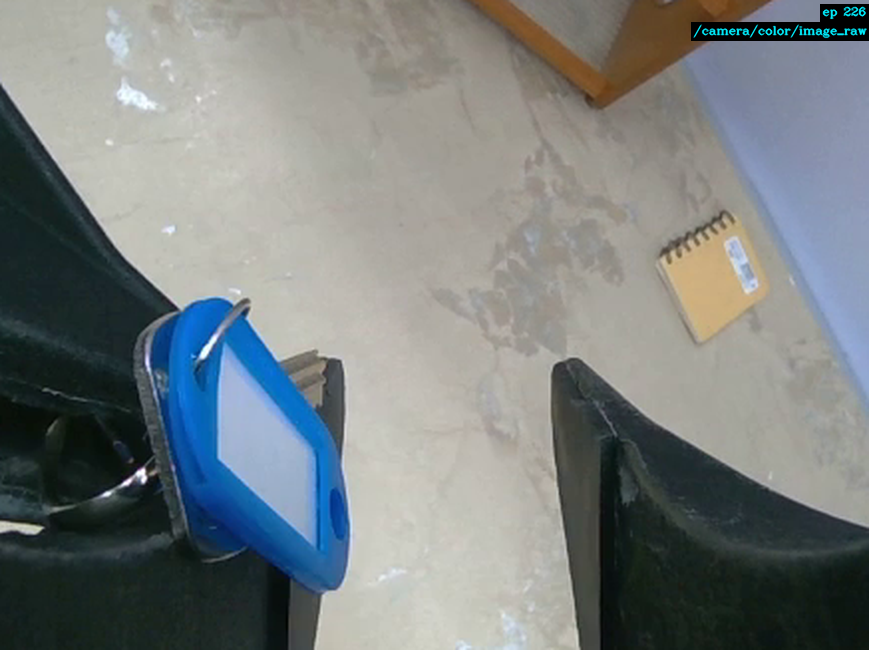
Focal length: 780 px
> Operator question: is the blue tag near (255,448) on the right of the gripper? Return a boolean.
False
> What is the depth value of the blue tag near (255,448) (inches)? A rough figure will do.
Around 4 inches
